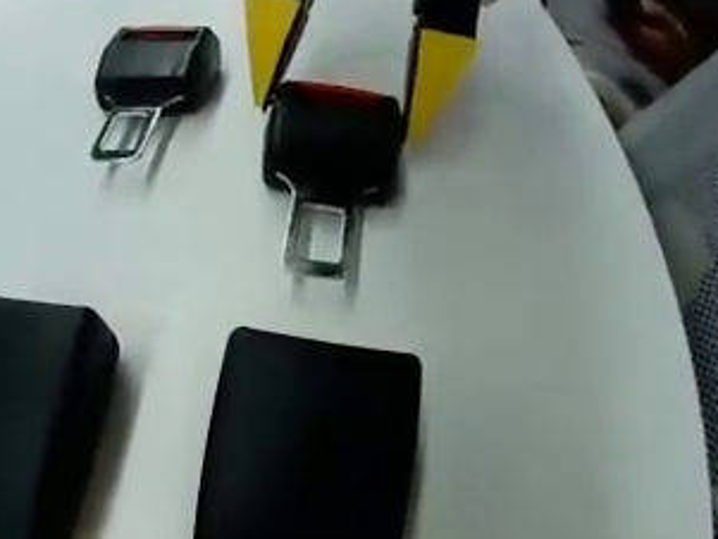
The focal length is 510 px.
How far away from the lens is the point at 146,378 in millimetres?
142

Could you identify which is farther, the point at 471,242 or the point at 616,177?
the point at 616,177

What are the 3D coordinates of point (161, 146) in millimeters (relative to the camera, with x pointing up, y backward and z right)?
(54, -197, -81)

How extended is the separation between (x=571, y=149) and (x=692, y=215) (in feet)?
0.25

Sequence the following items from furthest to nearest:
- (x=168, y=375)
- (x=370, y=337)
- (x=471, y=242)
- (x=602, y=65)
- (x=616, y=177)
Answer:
(x=602, y=65) → (x=616, y=177) → (x=471, y=242) → (x=370, y=337) → (x=168, y=375)

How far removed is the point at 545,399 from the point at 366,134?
0.11 meters

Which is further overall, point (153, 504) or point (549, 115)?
point (549, 115)

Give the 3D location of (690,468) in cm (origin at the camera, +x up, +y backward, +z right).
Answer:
(-7.2, -16.1, 13.8)

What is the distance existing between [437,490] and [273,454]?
0.204 feet

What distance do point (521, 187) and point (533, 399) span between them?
0.10 m

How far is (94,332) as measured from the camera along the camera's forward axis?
0.12m

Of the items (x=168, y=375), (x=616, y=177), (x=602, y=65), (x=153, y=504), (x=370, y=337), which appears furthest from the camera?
(x=602, y=65)

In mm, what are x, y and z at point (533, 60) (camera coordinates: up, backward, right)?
(137, -296, 116)

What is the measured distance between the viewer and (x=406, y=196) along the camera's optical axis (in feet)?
0.66

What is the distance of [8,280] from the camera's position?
15.1 centimetres

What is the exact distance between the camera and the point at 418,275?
0.18 metres

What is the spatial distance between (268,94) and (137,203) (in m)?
0.07

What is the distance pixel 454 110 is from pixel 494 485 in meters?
0.18

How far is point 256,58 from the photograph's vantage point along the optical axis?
0.606 ft

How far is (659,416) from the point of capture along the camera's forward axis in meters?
0.17

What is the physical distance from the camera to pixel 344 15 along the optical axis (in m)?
0.28

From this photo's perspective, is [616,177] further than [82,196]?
Yes

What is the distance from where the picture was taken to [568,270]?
199 millimetres
